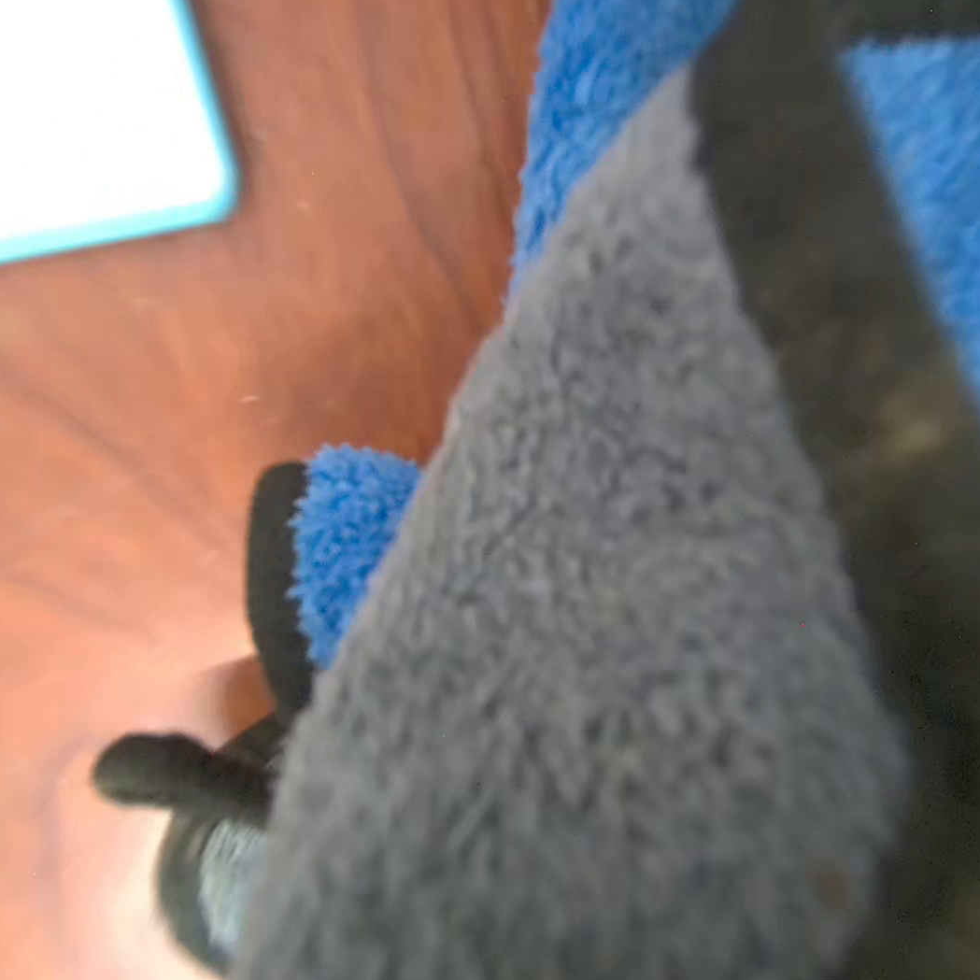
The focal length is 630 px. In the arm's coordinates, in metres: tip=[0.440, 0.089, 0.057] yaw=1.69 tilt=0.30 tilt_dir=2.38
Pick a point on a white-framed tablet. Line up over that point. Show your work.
White-framed tablet: pixel (94, 159)
Where the gripper would land: (537, 738)
Offset right in the picture ≈ -0.063 m
Offset up in the picture ≈ 0.098 m
Picture right, in the arm's axes = (cos(yaw), sin(yaw)) = (cos(1.69), sin(1.69)) = (-0.119, 0.993)
Picture up, in the arm's axes = (-sin(yaw), cos(yaw)) = (-0.993, -0.119)
Move = offset right * picture right + offset up * picture up = -0.063 * (-0.119, 0.993) + 0.098 * (-0.993, -0.119) = (-0.090, -0.074) m
Target = tip + move = (0.440, 0.089) + (-0.090, -0.074) = (0.350, 0.015) m
Distance to move = sqrt((-0.090)^2 + (-0.074)^2) = 0.117 m
Lined up to begin with (within 0.02 m)? 0.117 >= 0.02, so no
